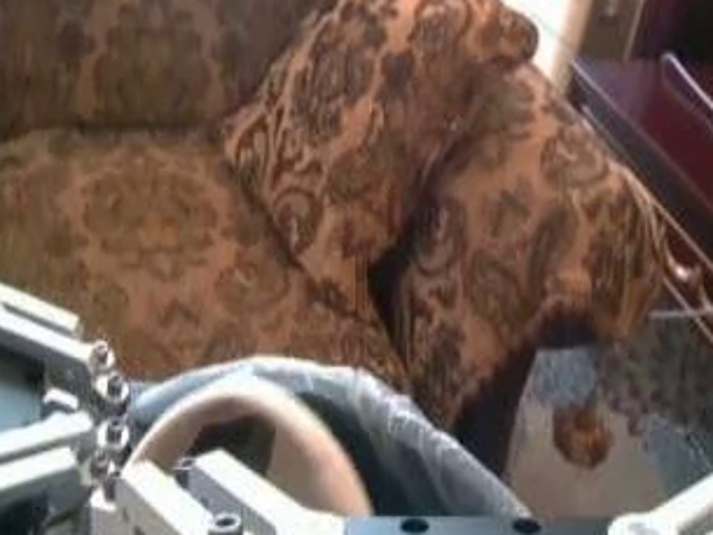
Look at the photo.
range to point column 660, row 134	158 cm
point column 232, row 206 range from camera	121 cm
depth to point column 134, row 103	130 cm
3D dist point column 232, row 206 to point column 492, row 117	42 cm
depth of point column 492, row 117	107 cm
